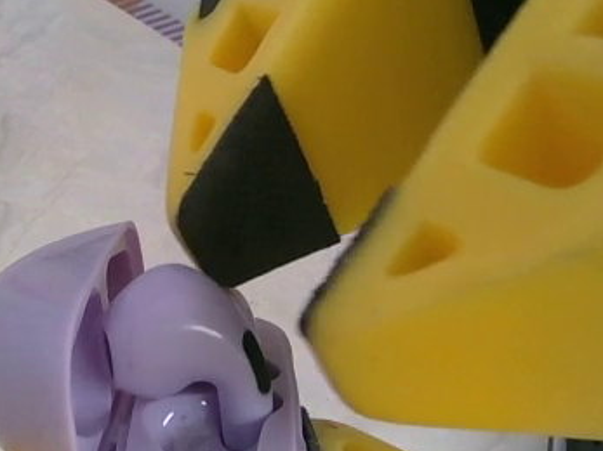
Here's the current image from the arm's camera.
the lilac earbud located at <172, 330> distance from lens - 7.1 cm
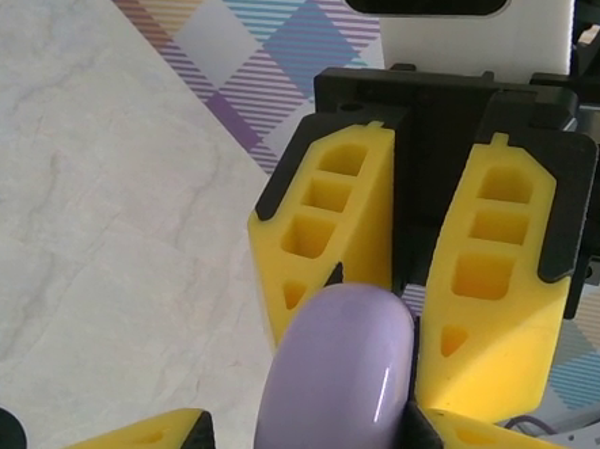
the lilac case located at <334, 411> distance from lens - 7.7 cm
